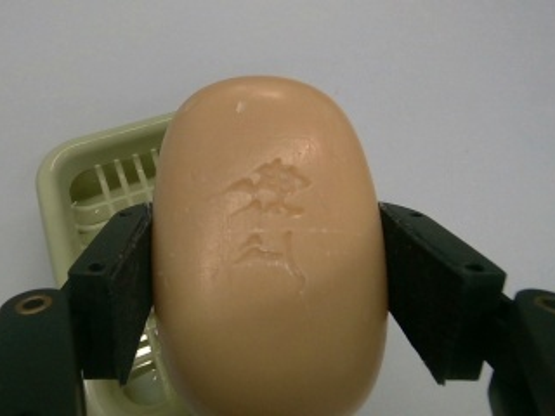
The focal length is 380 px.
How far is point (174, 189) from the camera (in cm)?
8.3
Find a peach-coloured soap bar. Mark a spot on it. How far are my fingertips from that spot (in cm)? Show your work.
Where the fingertips would meet: pixel (257, 233), depth ~ 11.4 cm
Peach-coloured soap bar: pixel (267, 252), depth ~ 7.6 cm
Ahead = object depth - fingertip depth = 7.6 - 11.4 = -3.8 cm
Right of the fingertips ~ -0.1 cm
Down from the fingertips ~ 0.1 cm
Distance = sqrt(ahead**2 + right**2 + down**2) = sqrt((-3.8)**2 + (-0.1)**2 + 0.1**2) = 3.8 cm
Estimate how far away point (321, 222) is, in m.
0.078
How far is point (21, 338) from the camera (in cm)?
5.7
